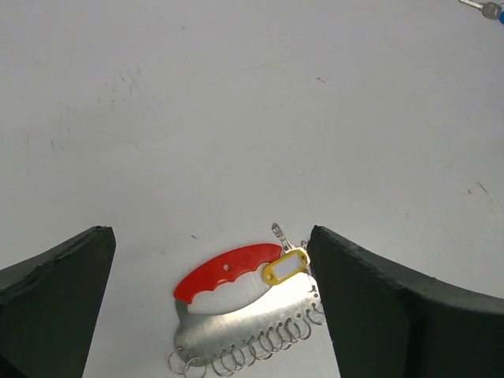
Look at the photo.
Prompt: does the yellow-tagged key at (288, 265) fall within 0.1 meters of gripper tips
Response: no

